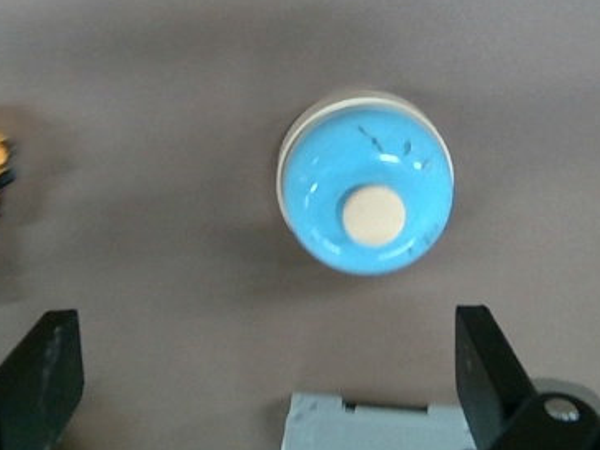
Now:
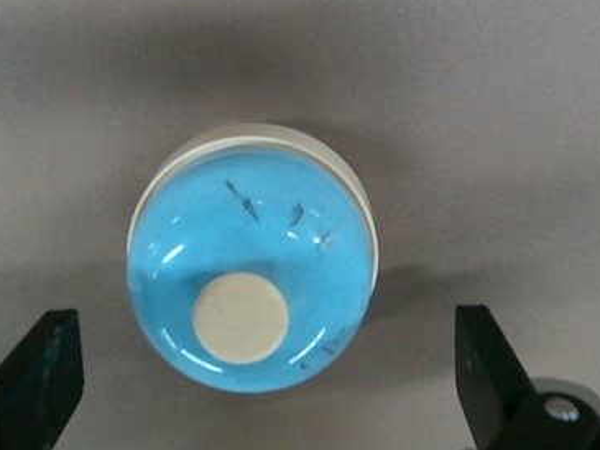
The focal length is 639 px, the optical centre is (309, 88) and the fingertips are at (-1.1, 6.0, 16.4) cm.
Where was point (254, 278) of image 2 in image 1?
[383, 188]
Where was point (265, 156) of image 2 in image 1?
[379, 111]
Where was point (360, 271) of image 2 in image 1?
[446, 188]
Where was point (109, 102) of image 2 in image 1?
[260, 76]
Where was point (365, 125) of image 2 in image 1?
[436, 85]
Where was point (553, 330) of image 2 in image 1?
[574, 236]
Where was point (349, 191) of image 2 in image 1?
[433, 134]
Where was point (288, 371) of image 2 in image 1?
[402, 254]
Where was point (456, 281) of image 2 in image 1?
[504, 199]
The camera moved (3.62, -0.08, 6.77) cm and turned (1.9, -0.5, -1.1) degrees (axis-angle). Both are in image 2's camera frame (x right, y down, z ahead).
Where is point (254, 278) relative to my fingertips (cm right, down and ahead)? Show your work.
Match in image 1: (383, 188)
Lens distortion: small
Corrected for the turn = (383, 188) rotated by (-1.9, 0.5, 1.1) degrees = (387, 211)
Disparity in x = 387 - 254 = 133 px
Pixels from centre = 387 - 309 = 78 px
Depth = (focal length · move right - pixels from centre · move ahead) / disparity = (639 · 3.62 - 78 · 6.77) / 133 = (2313.18 - 528.06) / 133 = 1785.12 / 133 = 13.4 cm
Right of the camera = (x - centre x) · depth / focal length = (254 - 309) · 13.4 / 639 = -1.2 cm
Down from the camera = (y - centre y) · depth / focal length = (278 - 88) · 13.4 / 639 = 4.0 cm
From the fingertips = (right, down, depth) - fingertips = (-1.2, 4.0, 13.4) - (-1.1, 6.0, 16.4) = (-0.1, -2.0, -3.0) cm
Between the fingers? no
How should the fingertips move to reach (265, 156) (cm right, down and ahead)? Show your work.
Match in image 1: (379, 111)
Lens distortion: small
Corrected for the turn = (379, 111) rotated by (-1.9, 0.5, 1.1) degrees = (384, 134)
Disparity in x = 384 - 265 = 119 px
Pixels from centre = 384 - 309 = 75 px
Depth = (focal length · move right - pixels from centre · move ahead) / disparity = (639 · 3.62 - 75 · 6.77) / 119 = (2313.18 - 507.75) / 119 = 1805.43 / 119 = 15.2 cm
Right of the camera = (x - centre x) · depth / focal length = (265 - 309) · 15.2 / 639 = -1.0 cm
Down from the camera = (y - centre y) · depth / focal length = (156 - 88) · 15.2 / 639 = 1.6 cm
From the fingertips = (right, down, depth) - fingertips = (-1.0, 1.6, 15.2) - (-1.1, 6.0, 16.4) = (0.1, -4.4, -1.2) cm
Between the fingers? no
